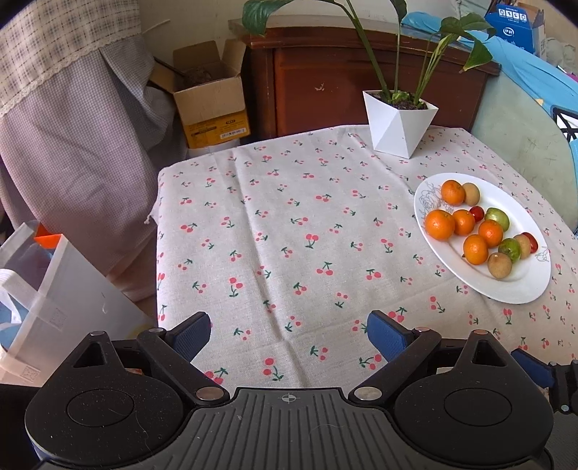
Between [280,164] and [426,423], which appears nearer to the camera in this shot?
[426,423]

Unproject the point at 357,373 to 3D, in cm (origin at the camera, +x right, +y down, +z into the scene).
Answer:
(5.1, 9.4, 18.6)

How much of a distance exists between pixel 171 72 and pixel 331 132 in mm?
479

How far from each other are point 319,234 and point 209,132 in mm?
365

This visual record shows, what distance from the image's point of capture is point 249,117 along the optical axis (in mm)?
511

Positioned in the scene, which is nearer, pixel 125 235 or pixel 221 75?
pixel 125 235

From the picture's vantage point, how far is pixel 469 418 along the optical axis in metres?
0.043

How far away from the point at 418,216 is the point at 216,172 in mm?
256

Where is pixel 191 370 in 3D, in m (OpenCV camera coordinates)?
(-0.029, 0.035, 0.069)

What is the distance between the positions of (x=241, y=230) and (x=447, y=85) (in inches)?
18.15

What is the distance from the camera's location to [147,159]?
15.53 inches

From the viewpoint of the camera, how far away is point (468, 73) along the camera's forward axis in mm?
353

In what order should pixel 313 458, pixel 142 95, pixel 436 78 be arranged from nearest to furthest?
1. pixel 313 458
2. pixel 142 95
3. pixel 436 78

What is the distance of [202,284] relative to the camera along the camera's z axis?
234 millimetres

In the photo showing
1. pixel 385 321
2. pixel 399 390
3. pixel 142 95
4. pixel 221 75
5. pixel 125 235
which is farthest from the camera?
pixel 221 75

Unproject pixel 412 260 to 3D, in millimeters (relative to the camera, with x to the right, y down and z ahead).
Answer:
(123, 11, 253)

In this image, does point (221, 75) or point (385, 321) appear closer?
point (385, 321)

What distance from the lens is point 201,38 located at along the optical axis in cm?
52.7

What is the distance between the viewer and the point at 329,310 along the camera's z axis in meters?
0.220

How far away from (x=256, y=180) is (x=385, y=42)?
0.915 ft

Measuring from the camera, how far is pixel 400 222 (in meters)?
0.285

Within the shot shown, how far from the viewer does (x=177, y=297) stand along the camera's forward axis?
0.225 meters

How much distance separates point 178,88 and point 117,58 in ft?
0.647
